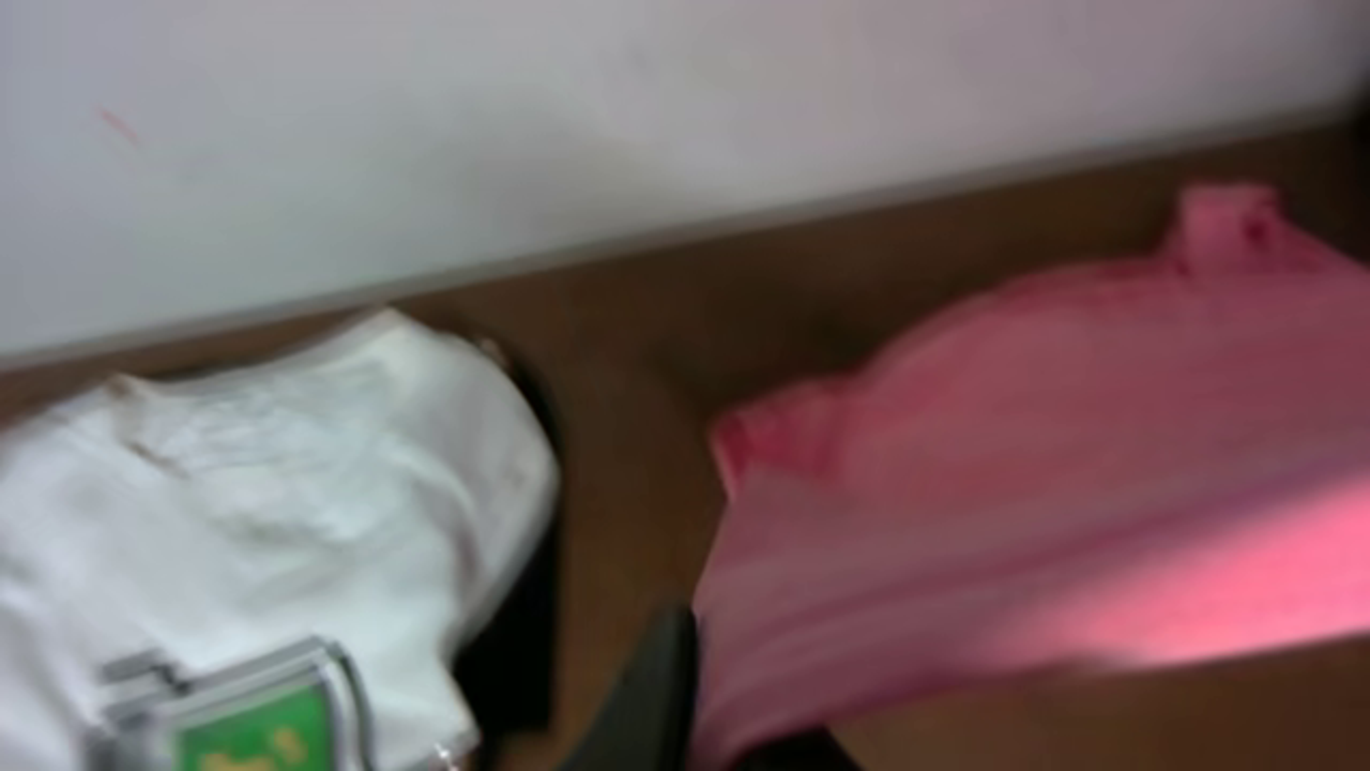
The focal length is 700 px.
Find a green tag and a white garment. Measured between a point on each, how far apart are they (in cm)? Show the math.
Green tag: pixel (272, 737), depth ≈ 30.1 cm
White garment: pixel (253, 506), depth ≈ 34.1 cm
Offset across the image ≈ 10.0 cm
Depth offset = 34.1 - 30.1 = 4.0 cm
Straight-line distance = √(offset across the image² + depth offset²) = √(10.0² + 4.0²) = 10.8 cm
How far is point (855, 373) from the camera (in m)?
0.451
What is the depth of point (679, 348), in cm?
46.9
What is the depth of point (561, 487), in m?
0.430
